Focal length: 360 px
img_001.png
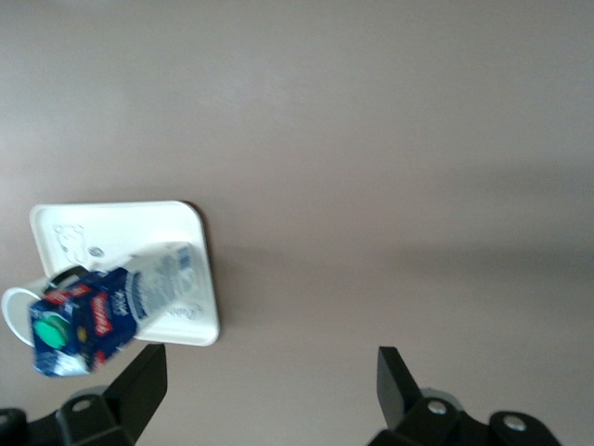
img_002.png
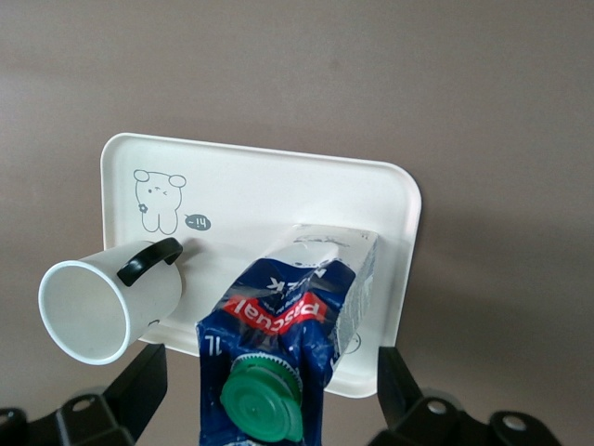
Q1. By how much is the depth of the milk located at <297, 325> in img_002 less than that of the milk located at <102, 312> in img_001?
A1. 221 mm

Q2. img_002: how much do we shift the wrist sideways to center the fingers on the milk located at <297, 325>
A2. right 10 mm

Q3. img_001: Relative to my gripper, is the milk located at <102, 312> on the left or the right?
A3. left

